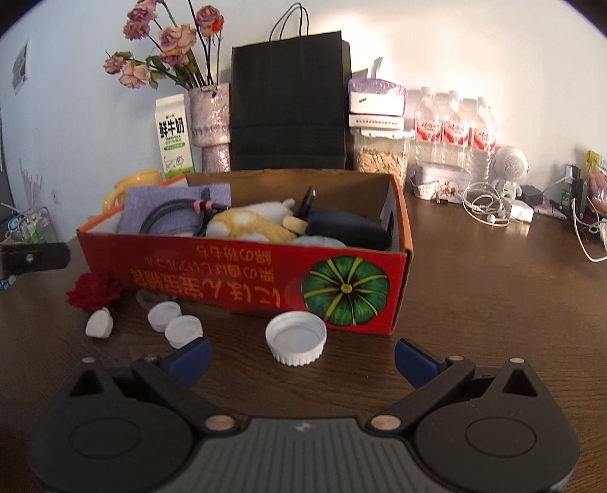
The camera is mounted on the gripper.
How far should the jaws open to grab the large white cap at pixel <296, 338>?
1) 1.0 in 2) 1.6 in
2
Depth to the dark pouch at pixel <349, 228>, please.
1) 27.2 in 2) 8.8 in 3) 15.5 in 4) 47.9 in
2
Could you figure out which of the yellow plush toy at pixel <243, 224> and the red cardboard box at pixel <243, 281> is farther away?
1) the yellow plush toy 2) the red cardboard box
1
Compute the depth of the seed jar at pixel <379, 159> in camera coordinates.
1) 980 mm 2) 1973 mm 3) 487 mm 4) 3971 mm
3
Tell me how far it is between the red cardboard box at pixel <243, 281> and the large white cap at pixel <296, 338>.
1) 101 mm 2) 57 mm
2
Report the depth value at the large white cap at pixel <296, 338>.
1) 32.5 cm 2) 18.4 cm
2
